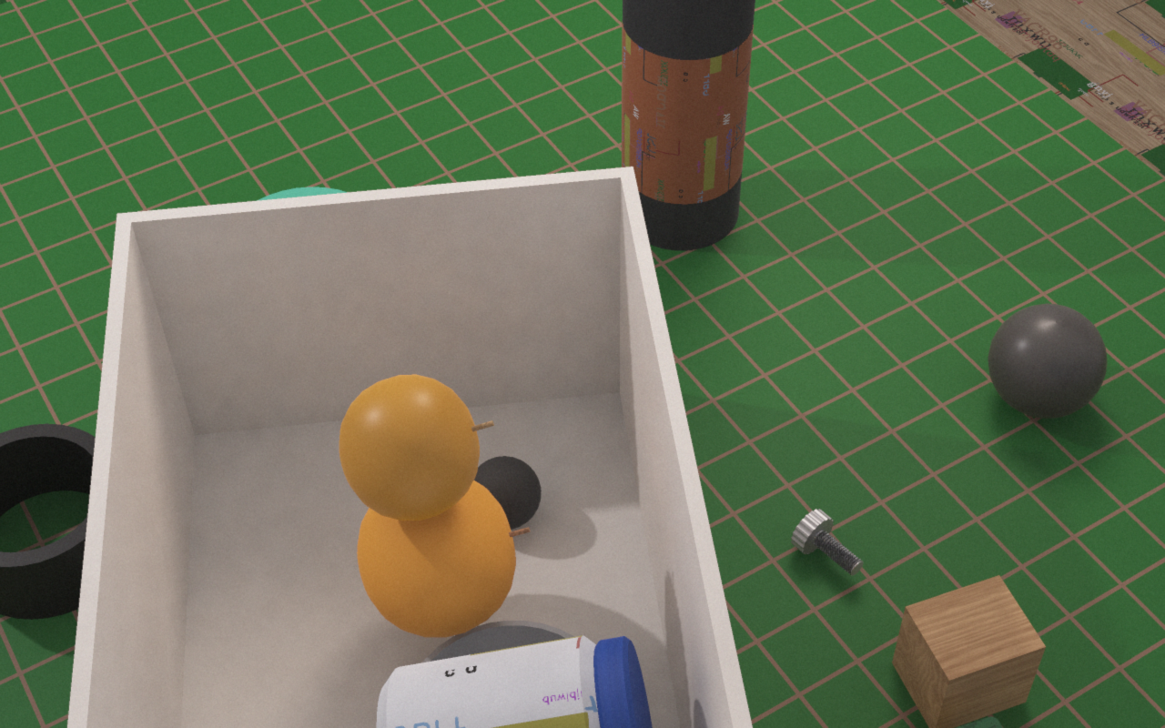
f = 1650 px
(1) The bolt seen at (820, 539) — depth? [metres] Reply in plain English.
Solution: Approximately 0.88 m.
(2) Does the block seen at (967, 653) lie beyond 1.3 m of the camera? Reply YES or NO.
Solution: NO
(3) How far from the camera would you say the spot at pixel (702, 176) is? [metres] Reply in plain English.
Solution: That's 1.00 m.
